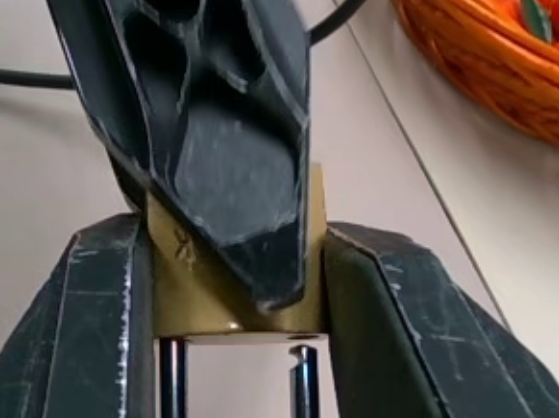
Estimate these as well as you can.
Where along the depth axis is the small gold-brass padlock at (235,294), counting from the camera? 0.088 m.
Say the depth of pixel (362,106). 0.376 m.
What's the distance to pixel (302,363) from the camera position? 0.093 m.
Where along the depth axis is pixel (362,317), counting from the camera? 0.081 m.
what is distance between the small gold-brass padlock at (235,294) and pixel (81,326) 0.024 m.
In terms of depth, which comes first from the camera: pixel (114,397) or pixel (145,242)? Pixel (114,397).
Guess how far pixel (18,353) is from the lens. 0.066 m.
